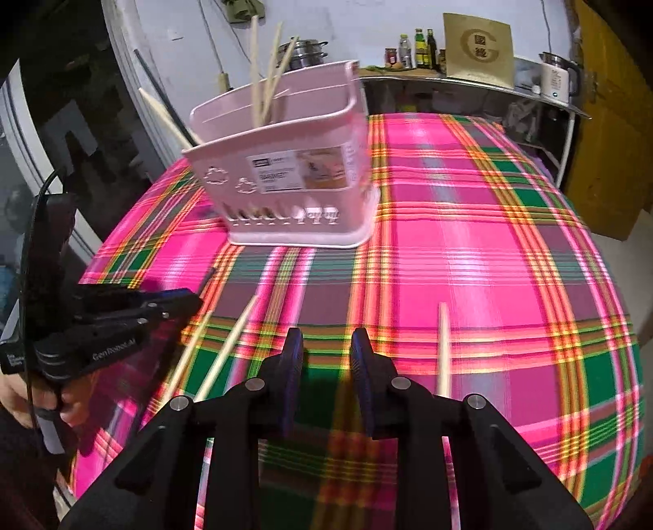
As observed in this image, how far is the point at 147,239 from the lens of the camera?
1.006 ft

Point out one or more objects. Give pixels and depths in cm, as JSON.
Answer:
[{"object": "pink plastic utensil basket", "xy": [285, 171], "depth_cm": 16.5}]

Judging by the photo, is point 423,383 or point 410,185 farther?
point 410,185

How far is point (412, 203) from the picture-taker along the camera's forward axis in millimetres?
224

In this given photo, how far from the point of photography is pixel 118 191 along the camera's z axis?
6.620 feet

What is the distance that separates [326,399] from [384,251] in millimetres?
117

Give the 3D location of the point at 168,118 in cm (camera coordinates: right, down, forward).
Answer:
(-13.5, -13.4, 15.4)

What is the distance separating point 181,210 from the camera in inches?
13.01

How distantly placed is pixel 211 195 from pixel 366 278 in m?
0.154

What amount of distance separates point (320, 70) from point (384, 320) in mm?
215

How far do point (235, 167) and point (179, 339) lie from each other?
14.7 centimetres

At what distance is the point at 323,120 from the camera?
0.127 meters

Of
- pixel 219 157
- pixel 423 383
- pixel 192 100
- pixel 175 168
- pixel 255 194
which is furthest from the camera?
pixel 192 100

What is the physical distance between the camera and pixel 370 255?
0.193 m

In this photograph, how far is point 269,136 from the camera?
14.3 cm

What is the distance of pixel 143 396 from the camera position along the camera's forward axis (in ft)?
0.489

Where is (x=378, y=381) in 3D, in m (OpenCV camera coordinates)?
(0.019, 0.038, 0.081)

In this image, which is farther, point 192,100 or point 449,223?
point 192,100
